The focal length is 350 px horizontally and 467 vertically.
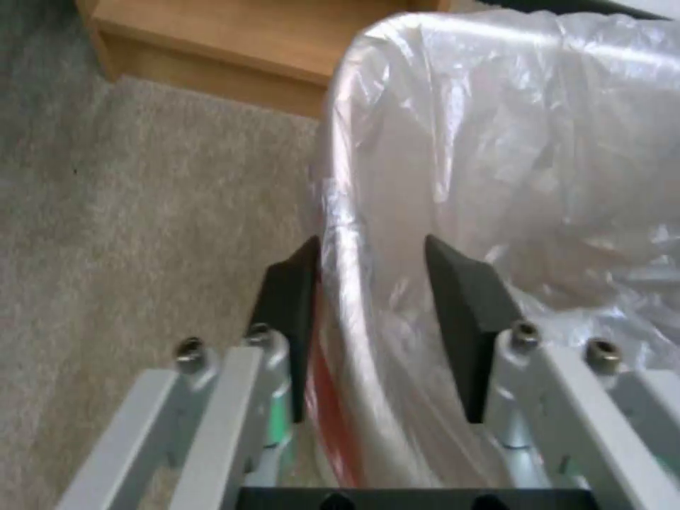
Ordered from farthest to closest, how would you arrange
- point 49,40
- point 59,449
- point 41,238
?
1. point 49,40
2. point 41,238
3. point 59,449

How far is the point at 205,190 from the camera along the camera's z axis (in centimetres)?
40.4

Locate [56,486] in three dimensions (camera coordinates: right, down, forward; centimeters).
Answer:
(-23.8, 14.7, 28.8)

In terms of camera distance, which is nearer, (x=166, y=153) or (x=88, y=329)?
(x=88, y=329)

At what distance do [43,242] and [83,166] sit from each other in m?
0.077

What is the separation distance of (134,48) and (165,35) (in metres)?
0.052

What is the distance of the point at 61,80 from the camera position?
42.4 centimetres

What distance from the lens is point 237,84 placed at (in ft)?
1.444

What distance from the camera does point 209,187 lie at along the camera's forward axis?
40.7cm

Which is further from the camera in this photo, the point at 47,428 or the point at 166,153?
the point at 166,153

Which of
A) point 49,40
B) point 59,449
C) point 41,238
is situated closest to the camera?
point 59,449

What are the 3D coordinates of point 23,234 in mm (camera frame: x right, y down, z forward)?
(-329, -16, 356)

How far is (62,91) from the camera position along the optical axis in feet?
1.376

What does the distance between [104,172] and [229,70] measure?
6.75 inches

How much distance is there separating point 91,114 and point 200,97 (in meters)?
0.128

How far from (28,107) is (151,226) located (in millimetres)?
193

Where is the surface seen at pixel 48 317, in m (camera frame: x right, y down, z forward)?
(-0.283, 0.046, 0.333)

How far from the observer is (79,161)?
1.292 feet

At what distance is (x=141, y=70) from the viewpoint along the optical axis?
1.435 feet

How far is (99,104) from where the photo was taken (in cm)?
42.3

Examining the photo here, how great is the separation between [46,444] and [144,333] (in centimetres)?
9.9

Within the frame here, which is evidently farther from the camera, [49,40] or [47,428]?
[49,40]

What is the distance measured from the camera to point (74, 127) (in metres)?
0.407
